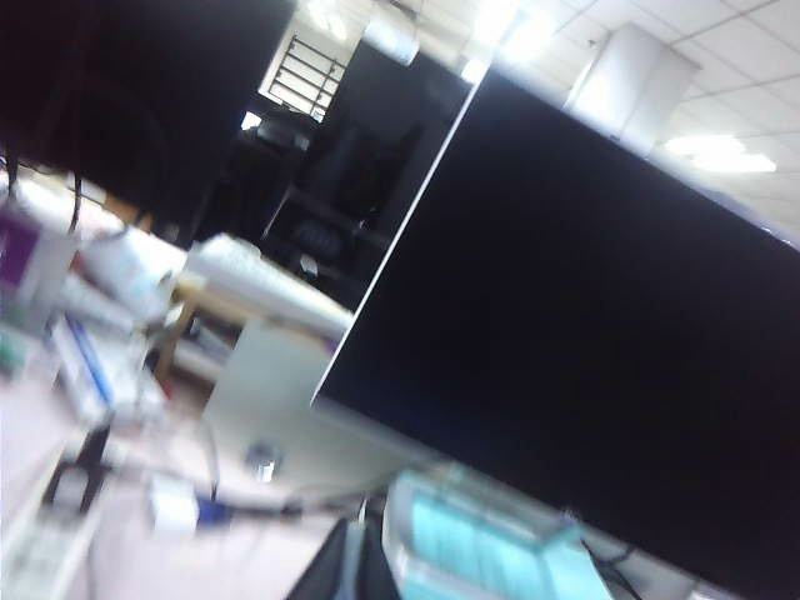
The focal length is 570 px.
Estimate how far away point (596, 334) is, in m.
0.487
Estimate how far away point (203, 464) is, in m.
0.641
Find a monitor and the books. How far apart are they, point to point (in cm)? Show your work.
Monitor: pixel (588, 336), depth: about 48.7 cm
Books: pixel (480, 550), depth: about 55.9 cm
Difference across the image: about 23.0 cm
Depth difference = 55.9 - 48.7 = 7.2 cm
Total distance = sqrt(difference across the image^2 + depth difference^2) = sqrt(23.0^2 + 7.2^2) = 24.1 cm
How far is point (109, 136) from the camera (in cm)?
68.5
